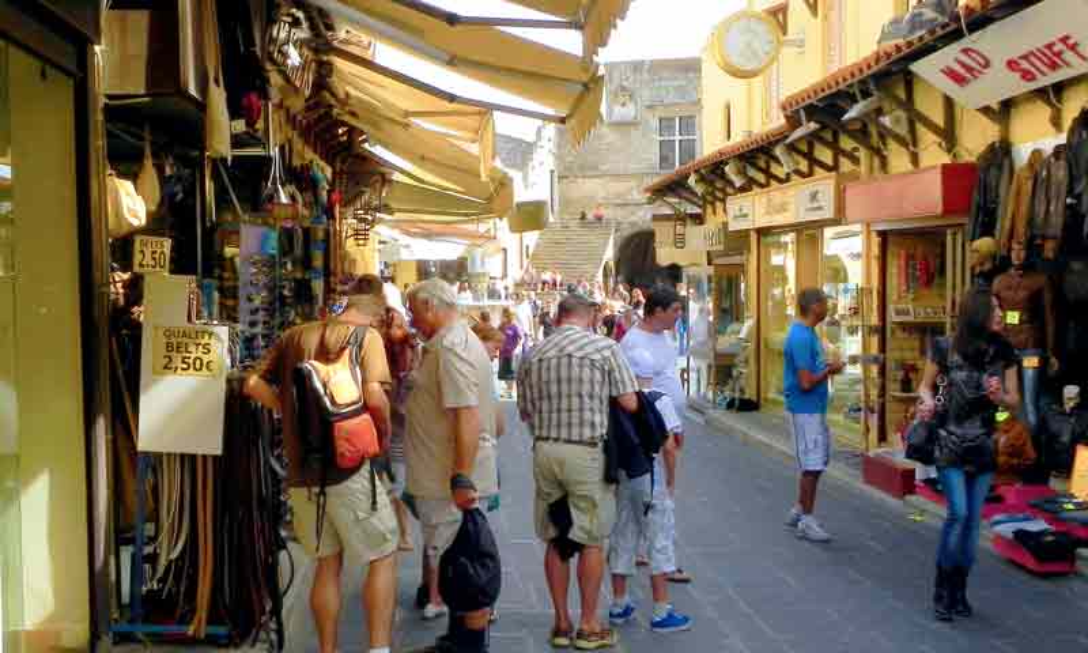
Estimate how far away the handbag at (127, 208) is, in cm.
525.8
